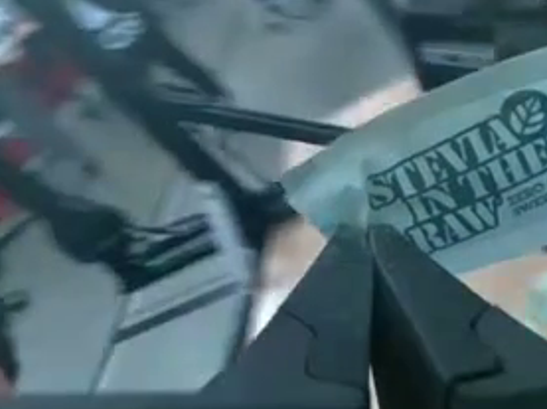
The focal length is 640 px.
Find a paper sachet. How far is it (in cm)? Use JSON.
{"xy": [516, 159], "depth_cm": 10.8}
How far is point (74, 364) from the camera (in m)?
2.824
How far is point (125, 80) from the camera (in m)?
0.750
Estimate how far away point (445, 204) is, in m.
0.109
